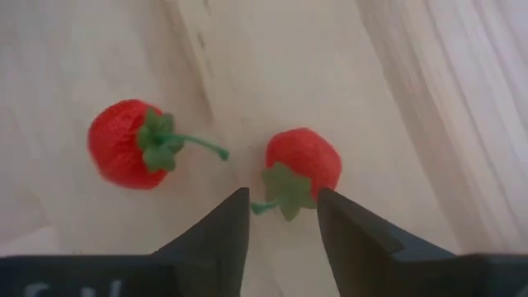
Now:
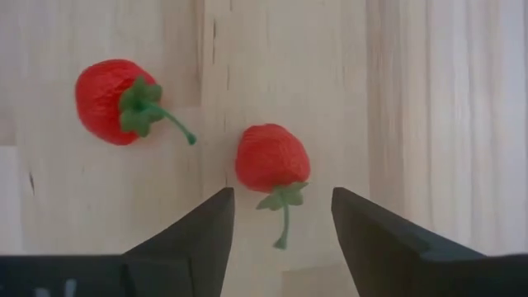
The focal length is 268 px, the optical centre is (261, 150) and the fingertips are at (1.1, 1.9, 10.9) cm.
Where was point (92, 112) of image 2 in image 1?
[114, 161]
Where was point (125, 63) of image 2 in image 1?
[130, 102]
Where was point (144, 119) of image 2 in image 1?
[167, 151]
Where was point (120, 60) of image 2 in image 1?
[124, 101]
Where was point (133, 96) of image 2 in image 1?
[149, 132]
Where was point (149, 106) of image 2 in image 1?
[167, 137]
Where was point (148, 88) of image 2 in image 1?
[161, 120]
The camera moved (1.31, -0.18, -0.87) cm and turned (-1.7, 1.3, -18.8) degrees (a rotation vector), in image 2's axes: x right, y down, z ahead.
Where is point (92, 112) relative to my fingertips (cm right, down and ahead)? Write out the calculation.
Match in image 1: (114, 161)
Lens distortion: small
Without the rotation = (114, 161) rotated by (1.7, -1.3, 18.8) degrees = (111, 104)
Disparity in x = 111 - 92 = 19 px
Pixels from centre = 111 - 261 = -150 px
Depth = (focal length · move right - pixels from centre · move ahead) / disparity = (268 · 1.31 - (-150) · (-0.87)) / 19 = (351.08 - 130.5) / 19 = 220.58 / 19 = 11.6 cm
Right of the camera = (x - centre x) · depth / focal length = (92 - 261) · 11.6 / 268 = -7.3 cm
Down from the camera = (y - centre y) · depth / focal length = (112 - 150) · 11.6 / 268 = -1.6 cm
Offset = (right, down, depth) - fingertips = (-7.3, -1.6, 11.6) - (1.1, 1.9, 10.9) = (-8.4, -3.5, 0.7) cm
Is that point where the fingertips would close? no
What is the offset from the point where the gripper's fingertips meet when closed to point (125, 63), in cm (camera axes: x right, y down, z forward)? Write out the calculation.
Match in image 1: (130, 102)
Lens distortion: small
Without the rotation = (130, 102) rotated by (1.7, -1.3, 18.8) degrees = (146, 52)
Disparity in x = 146 - 125 = 21 px
Pixels from centre = 146 - 261 = -115 px
Depth = (focal length · move right - pixels from centre · move ahead) / disparity = (268 · 1.31 - (-115) · (-0.87)) / 21 = (351.08 - 100.05) / 21 = 251.03 / 21 = 12.0 cm
Right of the camera = (x - centre x) · depth / focal length = (125 - 261) · 12.0 / 268 = -6.1 cm
Down from the camera = (y - centre y) · depth / focal length = (63 - 150) · 12.0 / 268 = -3.9 cm
Offset = (right, down, depth) - fingertips = (-6.1, -3.9, 12.0) - (1.1, 1.9, 10.9) = (-7.2, -5.8, 1.1) cm
Is that point where the fingertips would close? no
